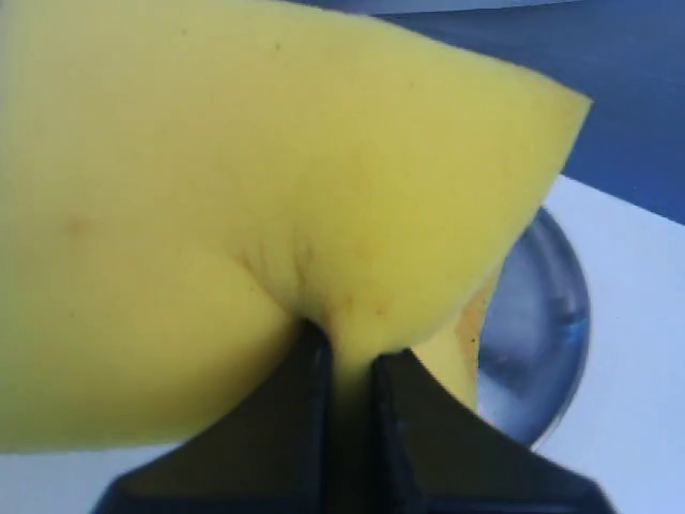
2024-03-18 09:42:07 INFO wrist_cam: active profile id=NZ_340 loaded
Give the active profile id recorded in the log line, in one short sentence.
The active profile id is NZ_340.
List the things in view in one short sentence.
In view are a yellow cloth-like sheet, a round grey metallic dish, a white surface, a dark blue area and dark gripper fingers.
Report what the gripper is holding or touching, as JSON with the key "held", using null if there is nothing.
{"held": "yellow cloth-like sheet"}
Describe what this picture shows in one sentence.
A dark gripper pinches a yellow cloth-like sheet above a white surface, with a round grey metallic dish partly hidden behind it.
Order the spot at (557, 231) and the spot at (224, 421) by distance to the camera: which is closest?
The spot at (224, 421).
